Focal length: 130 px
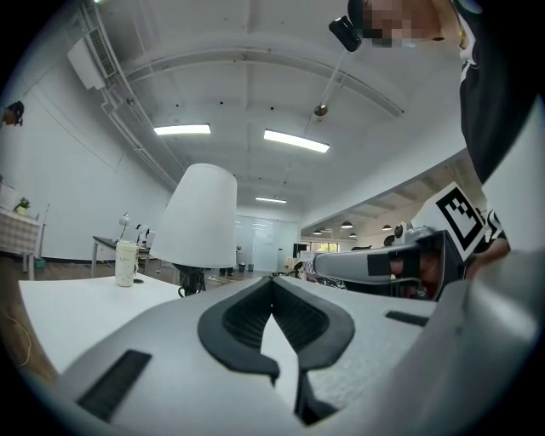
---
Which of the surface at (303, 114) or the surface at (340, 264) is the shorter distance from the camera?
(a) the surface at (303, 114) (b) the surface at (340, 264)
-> b
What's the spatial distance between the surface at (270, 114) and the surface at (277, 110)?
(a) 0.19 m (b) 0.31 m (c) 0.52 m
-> a
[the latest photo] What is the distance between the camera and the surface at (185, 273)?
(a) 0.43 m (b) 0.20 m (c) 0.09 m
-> b
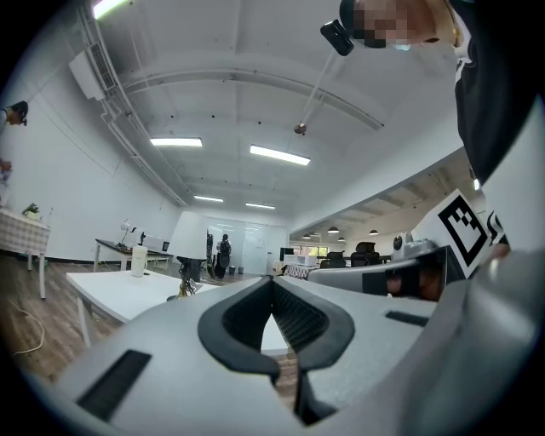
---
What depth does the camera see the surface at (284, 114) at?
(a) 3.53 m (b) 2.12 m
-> b
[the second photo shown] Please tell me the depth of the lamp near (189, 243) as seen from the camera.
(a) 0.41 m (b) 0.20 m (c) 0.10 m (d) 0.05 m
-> a
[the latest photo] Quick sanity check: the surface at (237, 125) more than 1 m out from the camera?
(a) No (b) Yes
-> b
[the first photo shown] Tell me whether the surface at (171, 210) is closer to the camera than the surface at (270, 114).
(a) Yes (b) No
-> a
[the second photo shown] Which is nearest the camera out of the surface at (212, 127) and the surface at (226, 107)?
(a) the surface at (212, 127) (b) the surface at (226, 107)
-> b
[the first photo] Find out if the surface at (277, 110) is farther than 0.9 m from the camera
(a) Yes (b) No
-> a
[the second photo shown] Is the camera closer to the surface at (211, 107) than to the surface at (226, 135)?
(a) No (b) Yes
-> b
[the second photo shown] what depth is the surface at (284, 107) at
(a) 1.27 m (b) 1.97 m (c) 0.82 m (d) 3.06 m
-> b
